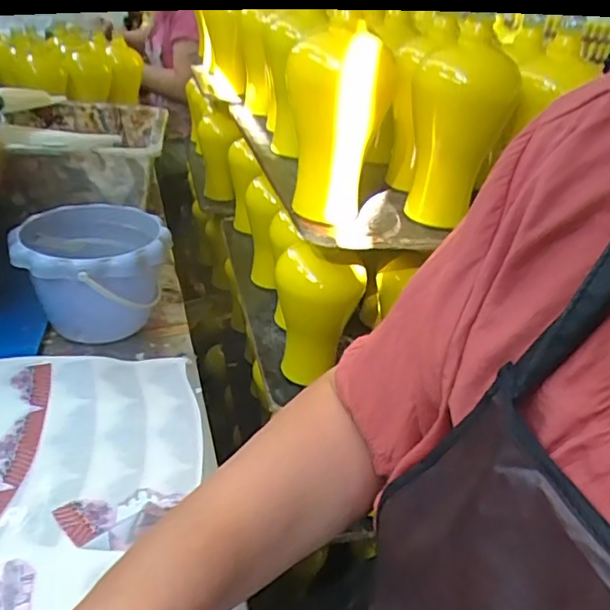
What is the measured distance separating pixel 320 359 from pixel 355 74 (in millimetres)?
310

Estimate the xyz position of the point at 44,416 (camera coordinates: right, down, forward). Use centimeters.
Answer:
(-23.2, 9.9, 50.3)

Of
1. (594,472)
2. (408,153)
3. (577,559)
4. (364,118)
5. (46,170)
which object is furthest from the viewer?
(46,170)

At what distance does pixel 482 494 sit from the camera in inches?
8.35

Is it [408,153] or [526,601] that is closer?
[526,601]

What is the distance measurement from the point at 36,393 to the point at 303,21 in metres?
0.528

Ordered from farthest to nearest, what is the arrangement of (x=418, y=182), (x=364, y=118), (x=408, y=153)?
(x=408, y=153) → (x=418, y=182) → (x=364, y=118)

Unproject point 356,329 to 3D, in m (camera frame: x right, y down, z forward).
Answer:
(0.076, 0.036, 0.838)

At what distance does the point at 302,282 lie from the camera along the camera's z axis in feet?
2.075

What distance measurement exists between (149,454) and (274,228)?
0.366 m

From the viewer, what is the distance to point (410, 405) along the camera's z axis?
1.025 ft

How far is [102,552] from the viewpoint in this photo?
398 mm

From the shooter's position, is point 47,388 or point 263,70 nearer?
point 47,388

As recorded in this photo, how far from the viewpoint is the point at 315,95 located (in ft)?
1.937

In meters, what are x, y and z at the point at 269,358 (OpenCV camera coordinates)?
(-0.046, 0.070, 0.737)

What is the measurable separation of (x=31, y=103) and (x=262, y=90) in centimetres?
41.7

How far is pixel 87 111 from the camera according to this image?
3.616 ft

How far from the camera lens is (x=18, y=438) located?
48.4 centimetres

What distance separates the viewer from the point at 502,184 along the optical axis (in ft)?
0.847

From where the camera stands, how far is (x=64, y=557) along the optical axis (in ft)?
1.293

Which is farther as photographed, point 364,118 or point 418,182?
point 418,182

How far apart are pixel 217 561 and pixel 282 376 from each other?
44.3 cm

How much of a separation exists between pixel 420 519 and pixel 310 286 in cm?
40.0
